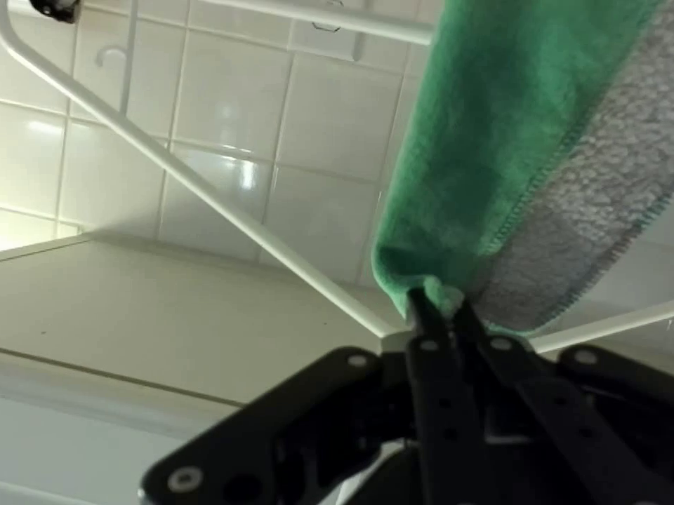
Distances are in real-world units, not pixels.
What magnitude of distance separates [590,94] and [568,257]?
0.159 feet

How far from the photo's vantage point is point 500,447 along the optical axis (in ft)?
0.310

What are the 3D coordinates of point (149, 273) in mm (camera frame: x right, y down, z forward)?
(-170, 19, 472)

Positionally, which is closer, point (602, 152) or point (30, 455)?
point (602, 152)

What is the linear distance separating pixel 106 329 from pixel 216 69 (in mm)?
300

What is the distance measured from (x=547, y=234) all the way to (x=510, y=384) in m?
0.064

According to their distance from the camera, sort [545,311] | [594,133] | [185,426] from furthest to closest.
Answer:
1. [185,426]
2. [545,311]
3. [594,133]

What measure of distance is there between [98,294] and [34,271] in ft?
0.220

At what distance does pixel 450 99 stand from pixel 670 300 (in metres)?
0.501

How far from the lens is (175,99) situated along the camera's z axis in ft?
1.728

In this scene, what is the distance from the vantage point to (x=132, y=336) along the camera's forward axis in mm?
326

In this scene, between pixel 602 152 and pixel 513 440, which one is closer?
pixel 513 440

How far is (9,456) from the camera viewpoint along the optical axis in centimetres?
26.4

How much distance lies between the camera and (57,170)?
54.8 cm

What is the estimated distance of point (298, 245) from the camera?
54.3 centimetres

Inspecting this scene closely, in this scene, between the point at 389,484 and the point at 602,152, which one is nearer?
the point at 389,484

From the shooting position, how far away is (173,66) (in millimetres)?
521

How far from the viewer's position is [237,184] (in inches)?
21.12

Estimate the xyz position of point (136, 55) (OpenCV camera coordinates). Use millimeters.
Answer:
(-201, -199, 523)

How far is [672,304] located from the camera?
514mm

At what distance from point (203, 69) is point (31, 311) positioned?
0.967 ft

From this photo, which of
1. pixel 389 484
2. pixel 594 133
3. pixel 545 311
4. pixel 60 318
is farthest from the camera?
pixel 60 318

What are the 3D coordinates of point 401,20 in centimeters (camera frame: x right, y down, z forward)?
(5.7, -20.7, 45.9)
